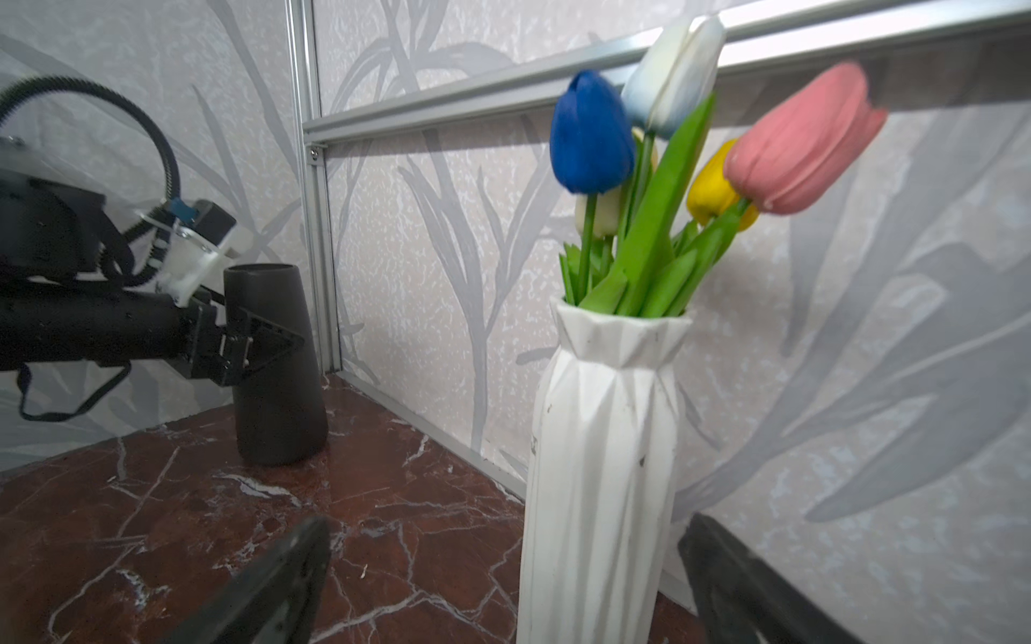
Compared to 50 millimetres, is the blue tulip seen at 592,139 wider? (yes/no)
no
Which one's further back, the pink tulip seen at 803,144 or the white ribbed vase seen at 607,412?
the white ribbed vase
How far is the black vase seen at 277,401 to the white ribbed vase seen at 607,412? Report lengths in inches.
around 15.4 inches
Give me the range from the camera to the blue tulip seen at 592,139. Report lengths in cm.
around 14.3 centimetres
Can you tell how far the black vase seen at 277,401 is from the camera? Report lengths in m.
around 0.409 metres
